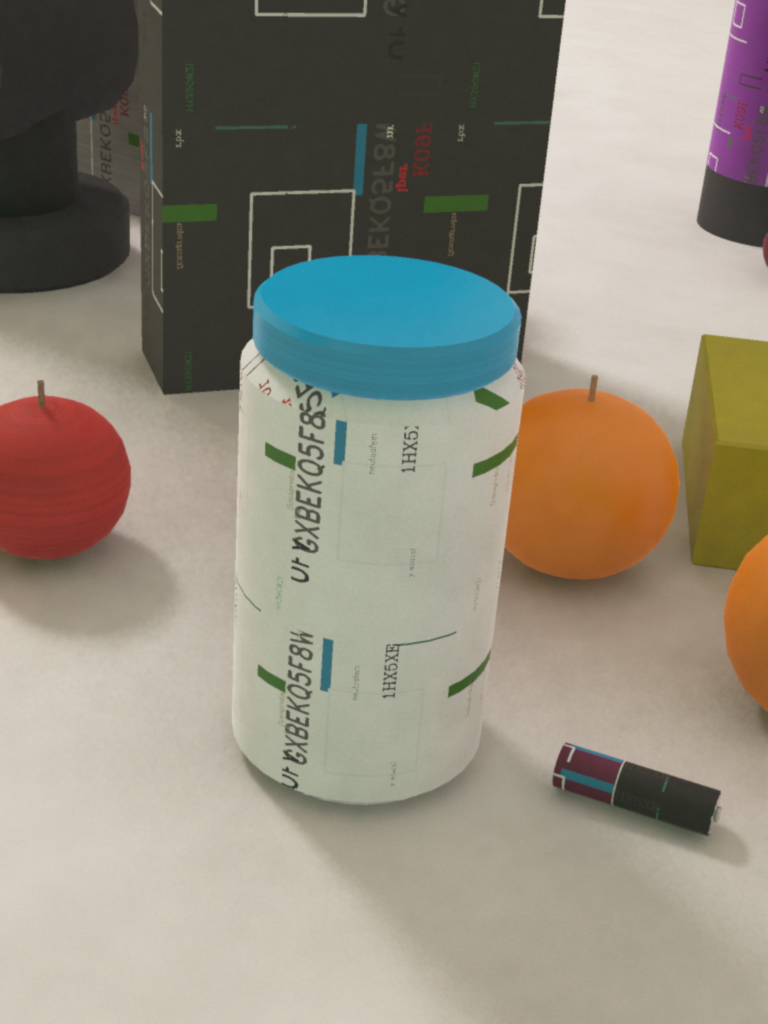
Input: How far is it from the battery near x=637, y=788 over to the point at x=248, y=721, in m?
Output: ~0.120 m
Input: need distance the point at x=353, y=142 to the jar near x=371, y=522
(Unit: m)
Output: ~0.323 m
Input: which is deeper the point at x=297, y=153 or the point at x=486, y=1005
Output: the point at x=297, y=153
